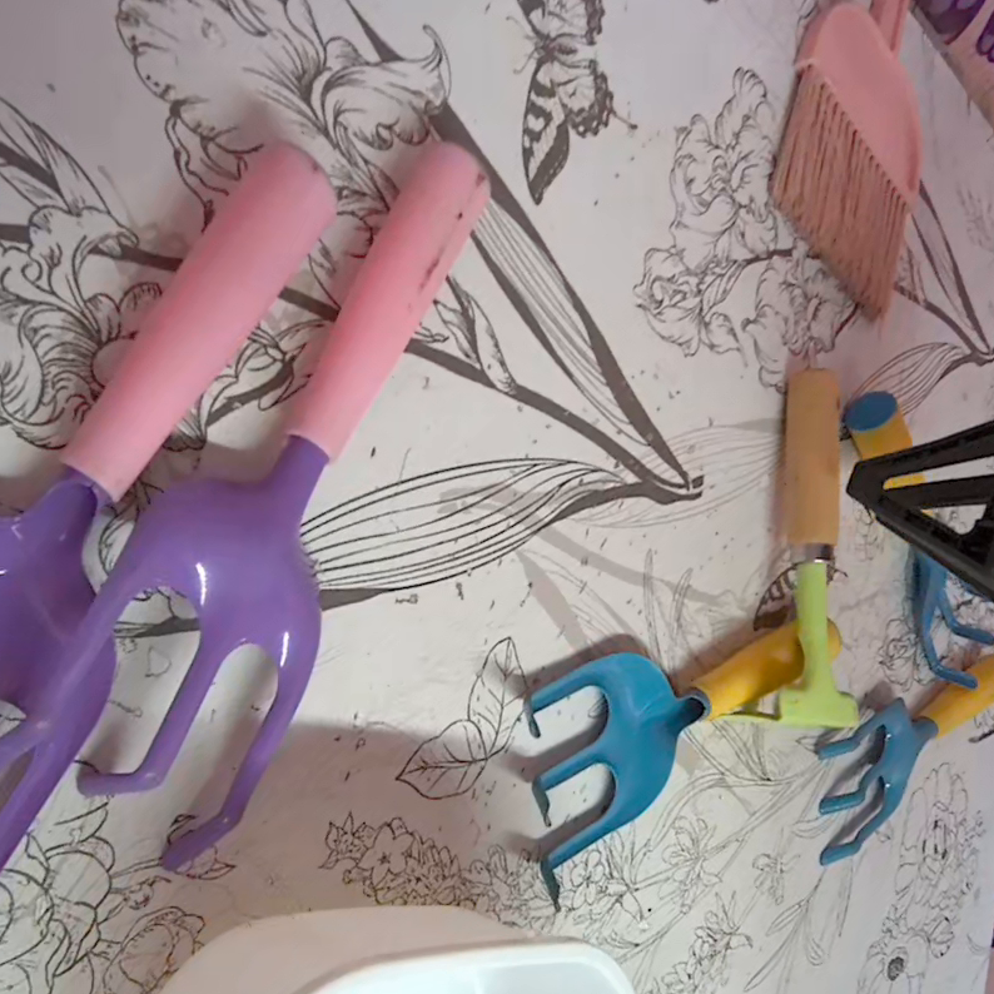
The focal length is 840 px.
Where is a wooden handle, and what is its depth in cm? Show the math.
Position in the image: (810, 428)
Endpoints: (811, 369), (811, 547)
Span in pixels = 547 - 369 = 178 px
True span ≈ 7.9 cm
Distance = focal length · true span / span in pixels = 840 · 7.9 / 178 = 37.3 cm
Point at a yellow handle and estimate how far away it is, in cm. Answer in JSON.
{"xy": [768, 662], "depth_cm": 38.3}
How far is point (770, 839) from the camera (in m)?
0.43
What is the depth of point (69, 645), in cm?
20.7
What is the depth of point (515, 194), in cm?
29.8
